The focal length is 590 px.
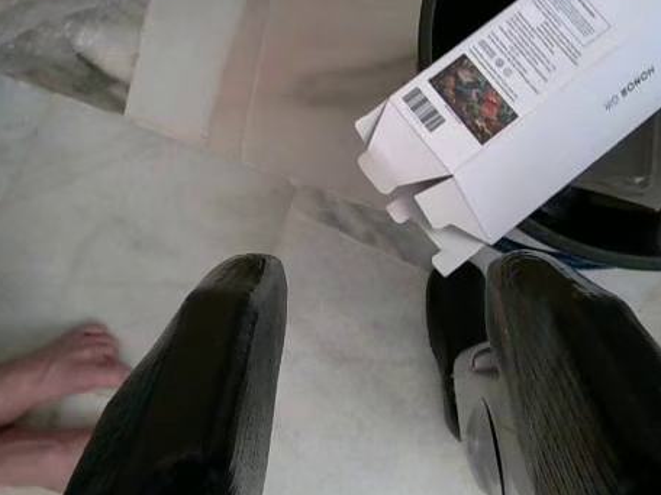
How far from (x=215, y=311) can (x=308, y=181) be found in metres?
0.633

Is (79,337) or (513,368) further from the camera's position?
(79,337)

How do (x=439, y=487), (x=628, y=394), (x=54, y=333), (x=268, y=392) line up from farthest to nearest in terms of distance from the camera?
(x=54, y=333), (x=439, y=487), (x=268, y=392), (x=628, y=394)

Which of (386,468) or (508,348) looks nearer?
(508,348)

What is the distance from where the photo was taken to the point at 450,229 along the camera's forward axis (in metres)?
0.376

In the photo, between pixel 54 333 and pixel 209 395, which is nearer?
pixel 209 395

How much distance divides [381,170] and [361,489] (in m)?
0.435

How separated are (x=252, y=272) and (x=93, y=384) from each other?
712mm

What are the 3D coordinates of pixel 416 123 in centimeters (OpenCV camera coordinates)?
(5.1, -7.3, 34.7)

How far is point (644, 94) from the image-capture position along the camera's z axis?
1.152ft

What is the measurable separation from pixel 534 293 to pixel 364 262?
59.6cm

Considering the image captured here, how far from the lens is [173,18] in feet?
2.415

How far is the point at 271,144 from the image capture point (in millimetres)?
712

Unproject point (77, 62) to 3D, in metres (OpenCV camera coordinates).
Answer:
(-0.327, -0.240, 0.765)

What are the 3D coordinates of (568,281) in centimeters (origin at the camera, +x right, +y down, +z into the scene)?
(3.4, 0.5, 8.3)

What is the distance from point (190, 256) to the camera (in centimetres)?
73.0

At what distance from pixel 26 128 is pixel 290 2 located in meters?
0.386

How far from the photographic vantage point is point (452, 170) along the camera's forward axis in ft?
1.124

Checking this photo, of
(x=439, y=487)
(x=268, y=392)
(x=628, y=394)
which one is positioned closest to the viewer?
(x=628, y=394)

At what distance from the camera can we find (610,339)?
0.222 ft

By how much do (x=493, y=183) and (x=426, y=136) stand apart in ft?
0.161

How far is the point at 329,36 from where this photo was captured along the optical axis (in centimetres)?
70.7

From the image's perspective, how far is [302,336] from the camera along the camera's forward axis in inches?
27.26
